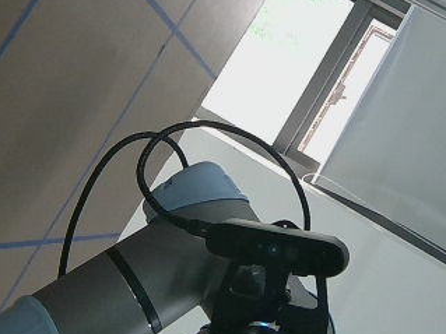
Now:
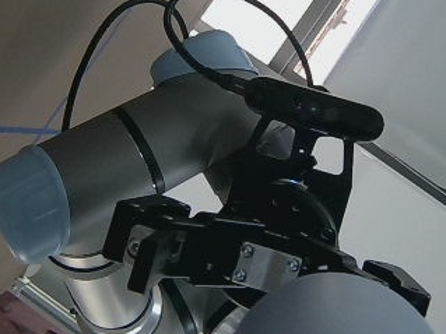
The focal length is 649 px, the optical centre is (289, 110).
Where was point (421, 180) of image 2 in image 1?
[435, 251]
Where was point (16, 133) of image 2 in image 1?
[15, 248]
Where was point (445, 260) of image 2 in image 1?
out of view
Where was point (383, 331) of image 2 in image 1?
out of view
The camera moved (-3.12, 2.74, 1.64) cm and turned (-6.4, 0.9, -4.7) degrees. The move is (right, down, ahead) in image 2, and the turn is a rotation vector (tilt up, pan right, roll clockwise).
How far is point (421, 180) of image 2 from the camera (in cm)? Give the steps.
Match in image 1: (435, 251)
Lens distortion: small
Without the rotation = (435, 251) rotated by (6.4, -0.9, 4.7) degrees = (413, 187)
Disparity in x = 413 − 421 = -8 px, too small to triangulate
Depth by eye ≈ 269.4 cm
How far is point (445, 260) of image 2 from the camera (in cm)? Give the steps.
Match in image 1: out of view, so can't triangulate
Depth by eye ≈ 266.0 cm
